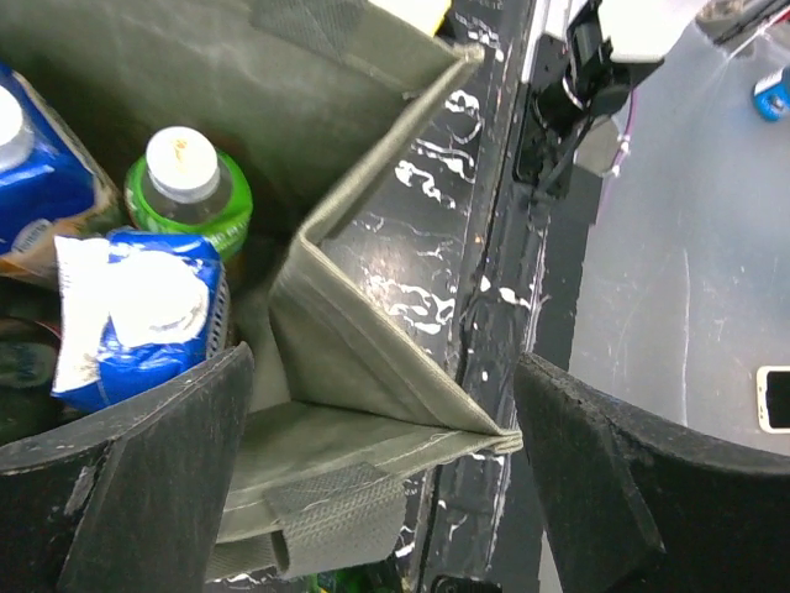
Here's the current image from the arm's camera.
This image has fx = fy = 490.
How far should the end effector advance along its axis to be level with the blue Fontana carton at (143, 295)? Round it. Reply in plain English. About 3cm.
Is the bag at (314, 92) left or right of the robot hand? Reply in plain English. left
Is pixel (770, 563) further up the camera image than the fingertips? No.
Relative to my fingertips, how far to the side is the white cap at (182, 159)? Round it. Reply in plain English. Close to 9cm left.
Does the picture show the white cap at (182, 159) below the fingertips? No.
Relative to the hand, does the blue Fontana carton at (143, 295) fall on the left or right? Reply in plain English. The answer is left.
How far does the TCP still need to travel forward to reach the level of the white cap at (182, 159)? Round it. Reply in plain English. Roughly 11cm.
